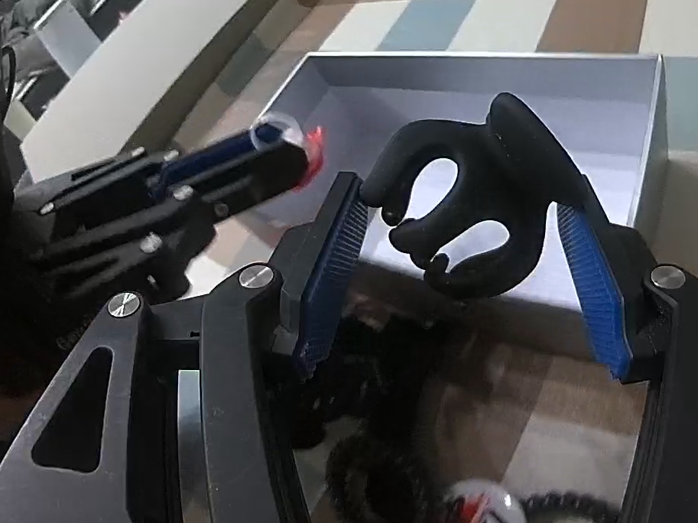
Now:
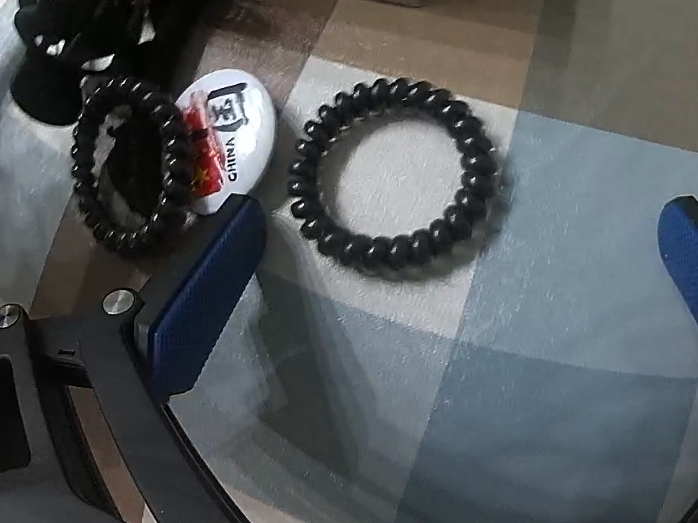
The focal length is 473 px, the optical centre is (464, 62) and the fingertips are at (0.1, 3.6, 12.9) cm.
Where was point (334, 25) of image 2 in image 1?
[554, 383]
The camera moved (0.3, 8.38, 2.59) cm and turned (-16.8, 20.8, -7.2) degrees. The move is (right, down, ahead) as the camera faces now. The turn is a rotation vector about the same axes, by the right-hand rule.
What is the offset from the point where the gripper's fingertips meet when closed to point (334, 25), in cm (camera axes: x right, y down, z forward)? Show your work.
In image 1: (554, 383)
Lens distortion: too large to triangulate
Estimated depth ≈ 14.5 cm
Right of the camera = (x - centre x) * depth / focal length = (334 - 464) * 14.5 / 473 = -4.0 cm
Down from the camera = (y - centre y) * depth / focal length = (25 - 62) * 14.5 / 473 = -1.1 cm
From the fingertips = (right, down, depth) - fingertips = (-4.0, -1.1, 14.5) - (0.1, 3.6, 12.9) = (-4.1, -4.7, 1.6) cm
Between the fingers? no
